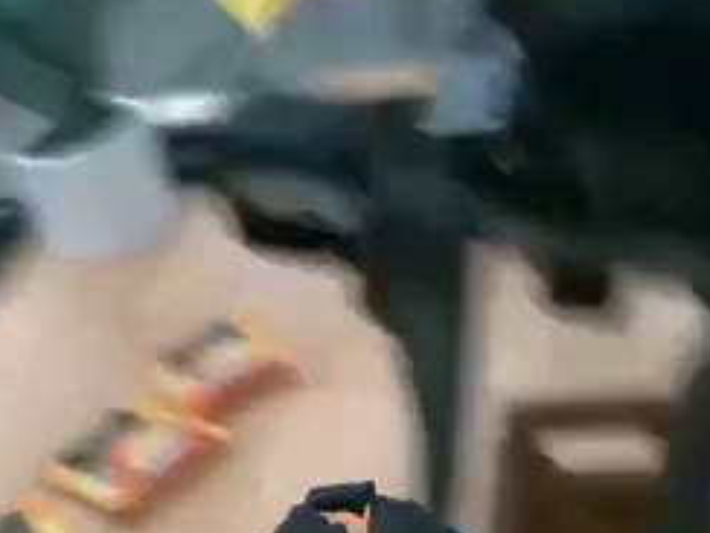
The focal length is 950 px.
Of the two, the point at <149, 164> and the point at <693, 505>, the one nearest the camera is the point at <693, 505>.
Of the two, the point at <315, 202> and the point at <592, 409>, the one nearest the camera is the point at <315, 202>.
Of the two, the point at <627, 249> and the point at <522, 377>, the one nearest the camera is the point at <627, 249>.
From the viewpoint of this photo, the point at <423, 295> is 20.3 centimetres away.
The Euclidean distance from the point at <627, 249> to the point at <423, 295> measures 4.8 centimetres.
